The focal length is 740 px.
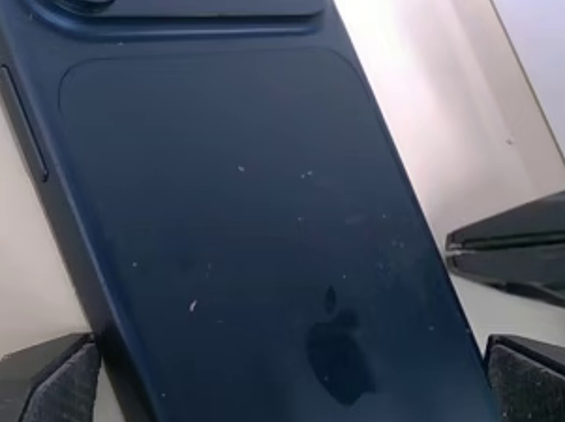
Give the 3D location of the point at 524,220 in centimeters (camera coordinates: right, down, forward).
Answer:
(4.7, 0.2, 15.0)

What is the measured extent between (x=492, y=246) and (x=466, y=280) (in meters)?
0.015

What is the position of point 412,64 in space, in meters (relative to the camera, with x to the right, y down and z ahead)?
(0.032, -0.036, 0.191)

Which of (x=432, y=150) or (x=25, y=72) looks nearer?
(x=25, y=72)

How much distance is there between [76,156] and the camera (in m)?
0.103

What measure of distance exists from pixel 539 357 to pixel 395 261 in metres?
0.054

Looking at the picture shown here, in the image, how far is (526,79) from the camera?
0.231 meters

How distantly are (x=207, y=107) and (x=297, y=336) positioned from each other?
4.0cm

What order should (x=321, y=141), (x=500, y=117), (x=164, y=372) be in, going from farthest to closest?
(x=500, y=117) → (x=321, y=141) → (x=164, y=372)

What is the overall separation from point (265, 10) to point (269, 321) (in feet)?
0.196

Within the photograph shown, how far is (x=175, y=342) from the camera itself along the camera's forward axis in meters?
0.102

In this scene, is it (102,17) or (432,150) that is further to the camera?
(432,150)

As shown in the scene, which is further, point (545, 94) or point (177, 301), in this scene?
point (545, 94)

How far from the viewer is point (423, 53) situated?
0.197m

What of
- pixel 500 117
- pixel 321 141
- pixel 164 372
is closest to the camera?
pixel 164 372

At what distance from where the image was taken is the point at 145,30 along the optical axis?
0.119m

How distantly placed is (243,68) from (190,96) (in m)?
0.015

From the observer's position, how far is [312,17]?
0.492ft

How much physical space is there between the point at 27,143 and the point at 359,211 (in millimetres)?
63

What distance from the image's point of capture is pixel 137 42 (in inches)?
4.62

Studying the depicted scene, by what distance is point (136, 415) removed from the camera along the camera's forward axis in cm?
9.9

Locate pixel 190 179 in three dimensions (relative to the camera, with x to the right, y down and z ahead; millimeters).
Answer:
(-14, -5, 115)

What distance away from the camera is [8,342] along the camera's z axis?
0.096m
